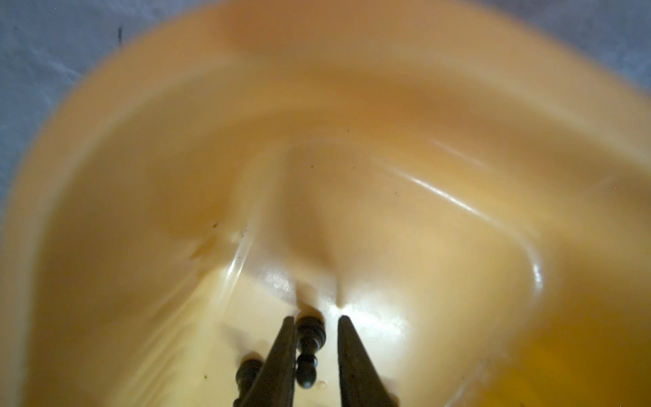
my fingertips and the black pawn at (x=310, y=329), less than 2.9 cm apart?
yes
